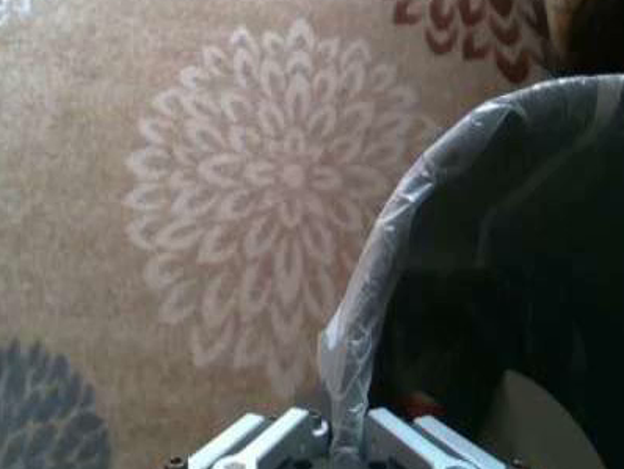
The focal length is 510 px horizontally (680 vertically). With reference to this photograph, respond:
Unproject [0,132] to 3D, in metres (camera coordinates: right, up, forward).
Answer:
(-0.420, 0.103, 0.678)

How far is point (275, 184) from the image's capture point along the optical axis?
0.679m

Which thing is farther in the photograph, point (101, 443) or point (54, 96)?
point (54, 96)

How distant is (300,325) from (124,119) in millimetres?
332

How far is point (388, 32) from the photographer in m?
0.797

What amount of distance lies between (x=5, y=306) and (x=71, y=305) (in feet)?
0.248

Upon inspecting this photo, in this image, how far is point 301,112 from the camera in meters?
0.728

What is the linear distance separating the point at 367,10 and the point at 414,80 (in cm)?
12.7

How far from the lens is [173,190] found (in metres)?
0.665

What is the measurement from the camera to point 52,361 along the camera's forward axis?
1.865 ft

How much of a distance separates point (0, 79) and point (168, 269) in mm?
344

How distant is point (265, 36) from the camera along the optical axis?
2.565ft

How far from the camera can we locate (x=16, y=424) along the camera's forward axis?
0.540 metres

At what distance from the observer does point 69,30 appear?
0.758 meters

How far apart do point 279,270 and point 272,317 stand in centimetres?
4.8

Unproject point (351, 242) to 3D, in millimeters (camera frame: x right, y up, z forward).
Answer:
(51, -7, 648)

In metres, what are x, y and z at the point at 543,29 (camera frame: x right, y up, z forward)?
(0.376, 0.250, 0.829)

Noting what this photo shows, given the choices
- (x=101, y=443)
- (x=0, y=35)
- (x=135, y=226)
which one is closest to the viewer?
(x=101, y=443)

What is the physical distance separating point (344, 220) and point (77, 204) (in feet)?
1.122

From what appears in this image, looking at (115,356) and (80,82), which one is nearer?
(115,356)

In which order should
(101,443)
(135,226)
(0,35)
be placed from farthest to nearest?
(0,35), (135,226), (101,443)

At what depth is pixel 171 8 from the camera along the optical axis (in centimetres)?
79.1
